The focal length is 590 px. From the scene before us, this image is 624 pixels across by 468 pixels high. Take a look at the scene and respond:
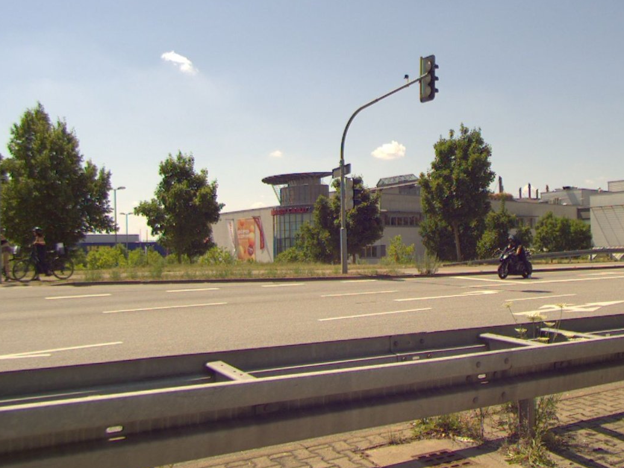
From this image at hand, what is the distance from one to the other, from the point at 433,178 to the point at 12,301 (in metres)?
25.1

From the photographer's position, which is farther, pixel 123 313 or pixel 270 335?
pixel 123 313

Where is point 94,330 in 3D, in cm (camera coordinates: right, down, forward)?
(-318, 137, 900)

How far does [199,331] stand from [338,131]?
14.2m

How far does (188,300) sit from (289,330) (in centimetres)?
424

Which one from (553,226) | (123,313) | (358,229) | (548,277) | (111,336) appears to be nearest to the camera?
(111,336)

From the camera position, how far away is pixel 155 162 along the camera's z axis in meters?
39.3

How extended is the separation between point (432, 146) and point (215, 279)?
67.1ft

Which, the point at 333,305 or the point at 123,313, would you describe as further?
the point at 333,305

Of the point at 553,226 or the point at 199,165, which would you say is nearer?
the point at 199,165

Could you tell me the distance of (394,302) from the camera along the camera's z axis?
1259 cm

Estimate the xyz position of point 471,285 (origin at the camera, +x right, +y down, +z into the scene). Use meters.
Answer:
(4.56, 1.41, 16.55)

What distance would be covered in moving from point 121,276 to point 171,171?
71.3ft

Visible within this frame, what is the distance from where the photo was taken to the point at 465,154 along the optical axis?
3341 centimetres

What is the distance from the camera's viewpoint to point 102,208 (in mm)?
32654

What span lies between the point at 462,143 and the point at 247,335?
2883cm

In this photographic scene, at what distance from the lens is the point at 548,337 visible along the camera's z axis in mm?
4400

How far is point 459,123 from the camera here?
35.2 m

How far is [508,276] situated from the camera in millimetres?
19799

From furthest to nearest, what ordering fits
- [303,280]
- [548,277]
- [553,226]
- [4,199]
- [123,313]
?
[553,226] → [4,199] → [548,277] → [303,280] → [123,313]

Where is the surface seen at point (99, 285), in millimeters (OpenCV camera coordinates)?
(-5528, 1290, 15971)

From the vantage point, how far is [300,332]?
28.1 ft

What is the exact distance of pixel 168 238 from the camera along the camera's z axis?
39065mm
